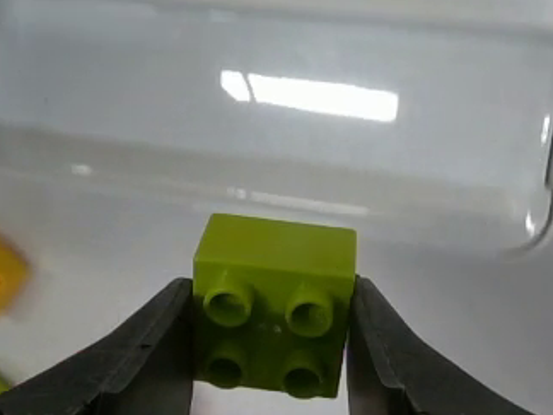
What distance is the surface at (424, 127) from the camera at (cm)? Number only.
27

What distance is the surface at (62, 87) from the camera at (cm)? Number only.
32

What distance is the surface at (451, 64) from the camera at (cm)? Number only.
27

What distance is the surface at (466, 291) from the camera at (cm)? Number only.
28

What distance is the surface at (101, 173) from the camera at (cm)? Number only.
32

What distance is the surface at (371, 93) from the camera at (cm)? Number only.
28

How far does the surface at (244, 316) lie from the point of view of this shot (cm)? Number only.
13

